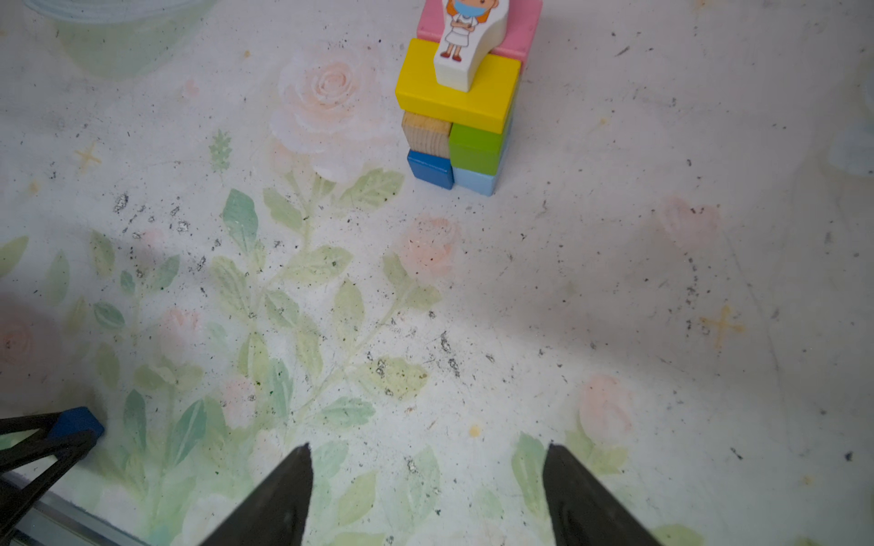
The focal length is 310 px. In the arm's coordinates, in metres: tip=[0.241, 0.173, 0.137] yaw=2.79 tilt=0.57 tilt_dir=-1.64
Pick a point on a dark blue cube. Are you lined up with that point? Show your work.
Dark blue cube: at (432, 169)
Going straight down, the gripper lands at: (457, 377)
Offset right in the image ≈ -0.012 m
Offset up in the image ≈ 0.133 m
Image right, in the arm's axes = (cos(yaw), sin(yaw)) = (cos(2.79), sin(2.79)) = (-0.939, 0.344)
Image up, in the arm's axes = (-sin(yaw), cos(yaw)) = (-0.344, -0.939)
Move = offset right × image right + offset up × image up = -0.012 × (-0.939, 0.344) + 0.133 × (-0.344, -0.939) = (-0.034, -0.129) m
Target = tip + move = (0.241, 0.173) + (-0.034, -0.129) = (0.207, 0.044) m
Distance to move = √((-0.034)² + (-0.129)²) = 0.133 m
Lined up (within 0.02 m)? 0.133 ≥ 0.02, so no
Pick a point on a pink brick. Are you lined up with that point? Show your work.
Pink brick: at (514, 48)
Going straight down, the gripper lands at: (457, 377)
Offset right in the image ≈ 0.038 m
Offset up in the image ≈ 0.167 m
Image right, in the arm's axes = (cos(yaw), sin(yaw)) = (cos(2.79), sin(2.79)) = (-0.939, 0.344)
Image up, in the arm's axes = (-sin(yaw), cos(yaw)) = (-0.344, -0.939)
Move = offset right × image right + offset up × image up = 0.038 × (-0.939, 0.344) + 0.167 × (-0.344, -0.939) = (-0.093, -0.144) m
Target = tip + move = (0.241, 0.173) + (-0.093, -0.144) = (0.148, 0.029) m
Distance to move = √((-0.093)² + (-0.144)²) = 0.171 m
Lined up (within 0.02 m)? 0.171 ≥ 0.02, so no
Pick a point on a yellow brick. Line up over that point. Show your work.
Yellow brick: at (478, 108)
Going straight down, the gripper lands at: (457, 377)
Offset right in the image ≈ 0.019 m
Offset up in the image ≈ 0.140 m
Image right, in the arm's axes = (cos(yaw), sin(yaw)) = (cos(2.79), sin(2.79)) = (-0.939, 0.344)
Image up, in the arm's axes = (-sin(yaw), cos(yaw)) = (-0.344, -0.939)
Move = offset right × image right + offset up × image up = 0.019 × (-0.939, 0.344) + 0.140 × (-0.344, -0.939) = (-0.066, -0.125) m
Target = tip + move = (0.241, 0.173) + (-0.066, -0.125) = (0.175, 0.048) m
Distance to move = √((-0.066)² + (-0.125)²) = 0.141 m
Lined up before the move (within 0.02 m)? 0.141 ≥ 0.02, so no
